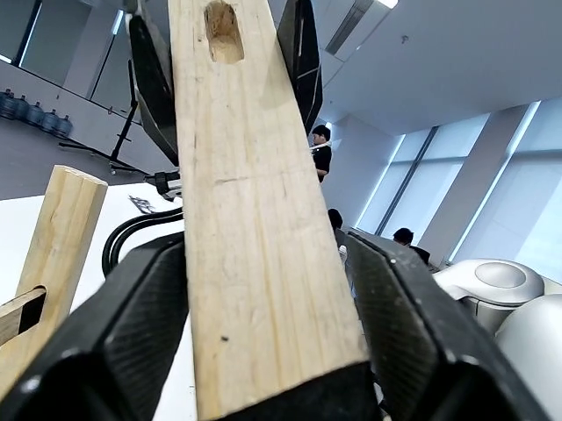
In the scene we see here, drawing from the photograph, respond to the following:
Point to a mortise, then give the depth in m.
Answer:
(223, 32), 0.114 m

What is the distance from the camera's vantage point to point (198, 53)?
106mm

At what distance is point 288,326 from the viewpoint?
0.237ft

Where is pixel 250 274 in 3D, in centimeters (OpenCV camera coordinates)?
(-0.9, 1.4, 7.7)

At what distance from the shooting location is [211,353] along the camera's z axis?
0.069 metres

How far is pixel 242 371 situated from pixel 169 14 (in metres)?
0.142

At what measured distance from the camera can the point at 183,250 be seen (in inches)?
3.16

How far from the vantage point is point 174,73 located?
0.102 meters

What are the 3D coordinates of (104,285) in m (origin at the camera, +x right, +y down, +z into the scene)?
(-0.040, 0.014, 0.061)

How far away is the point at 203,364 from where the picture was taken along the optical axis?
6.8 cm

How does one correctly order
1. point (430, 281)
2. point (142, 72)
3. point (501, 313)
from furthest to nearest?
1. point (501, 313)
2. point (142, 72)
3. point (430, 281)

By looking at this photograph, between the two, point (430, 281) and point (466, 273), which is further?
point (466, 273)

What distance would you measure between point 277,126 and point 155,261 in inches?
2.47

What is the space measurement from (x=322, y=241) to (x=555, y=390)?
0.220 metres

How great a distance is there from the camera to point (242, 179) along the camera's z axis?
8.9 cm

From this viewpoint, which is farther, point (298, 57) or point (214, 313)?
point (298, 57)

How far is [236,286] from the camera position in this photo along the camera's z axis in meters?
0.075

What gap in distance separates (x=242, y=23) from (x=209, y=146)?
0.063 metres
